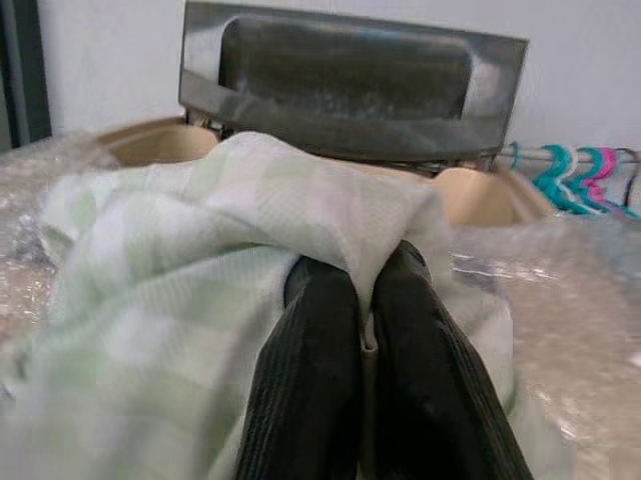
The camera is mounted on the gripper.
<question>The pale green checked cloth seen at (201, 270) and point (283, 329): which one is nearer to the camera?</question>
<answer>point (283, 329)</answer>
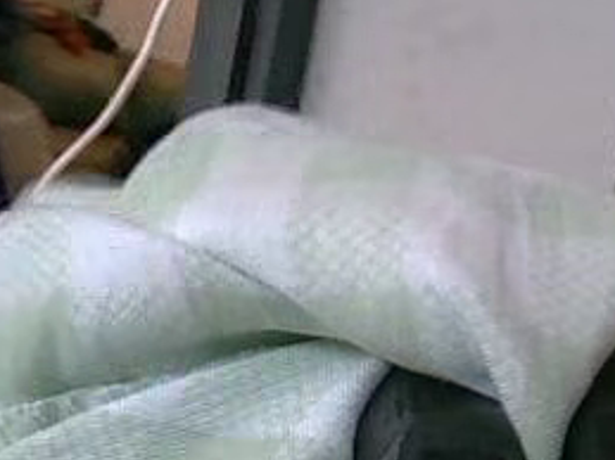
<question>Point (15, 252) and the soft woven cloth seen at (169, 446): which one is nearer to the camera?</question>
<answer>soft woven cloth seen at (169, 446)</answer>
